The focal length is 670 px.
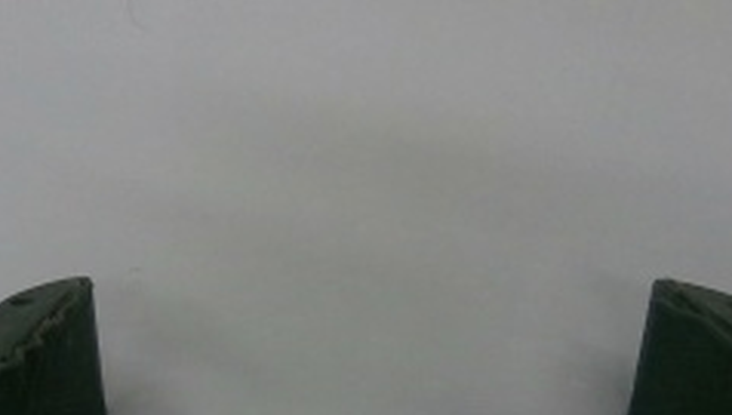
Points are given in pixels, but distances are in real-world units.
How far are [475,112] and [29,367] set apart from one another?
0.11 meters

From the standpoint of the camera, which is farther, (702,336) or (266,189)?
(266,189)

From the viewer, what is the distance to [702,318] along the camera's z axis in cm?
9.0

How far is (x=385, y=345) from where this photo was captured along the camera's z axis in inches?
5.27

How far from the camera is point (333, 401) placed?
129mm

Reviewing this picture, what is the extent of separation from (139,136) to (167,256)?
0.098ft

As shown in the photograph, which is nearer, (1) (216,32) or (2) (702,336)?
(2) (702,336)

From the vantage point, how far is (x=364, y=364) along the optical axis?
132 mm

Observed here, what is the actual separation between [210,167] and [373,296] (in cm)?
4.6

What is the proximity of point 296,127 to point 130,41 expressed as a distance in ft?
0.15

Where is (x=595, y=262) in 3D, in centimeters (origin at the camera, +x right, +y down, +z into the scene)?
(4.8, 1.2, 14.5)

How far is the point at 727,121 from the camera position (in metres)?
0.16

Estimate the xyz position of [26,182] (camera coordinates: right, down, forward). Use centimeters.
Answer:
(-7.5, -0.6, 14.1)

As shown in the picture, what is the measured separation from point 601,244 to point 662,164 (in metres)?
0.03

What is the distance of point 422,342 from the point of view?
0.14 m

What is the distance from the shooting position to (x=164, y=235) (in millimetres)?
139

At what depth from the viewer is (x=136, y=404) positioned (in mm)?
120

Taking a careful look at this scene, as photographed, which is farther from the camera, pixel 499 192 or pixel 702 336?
pixel 499 192

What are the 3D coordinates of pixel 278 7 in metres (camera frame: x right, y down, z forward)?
(-0.022, -0.048, 0.166)

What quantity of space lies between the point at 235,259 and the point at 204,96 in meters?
0.04

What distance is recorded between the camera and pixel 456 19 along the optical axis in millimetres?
166
